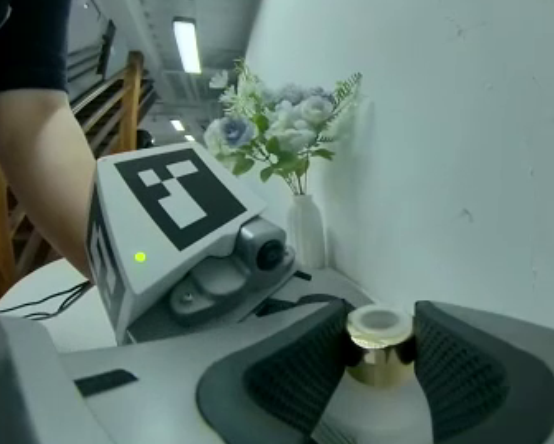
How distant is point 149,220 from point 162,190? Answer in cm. 2.0 centimetres.
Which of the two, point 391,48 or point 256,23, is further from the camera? Point 256,23.
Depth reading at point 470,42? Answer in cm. 11.6 centimetres.
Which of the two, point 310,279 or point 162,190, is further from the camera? Point 310,279.
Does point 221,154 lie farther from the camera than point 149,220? Yes.
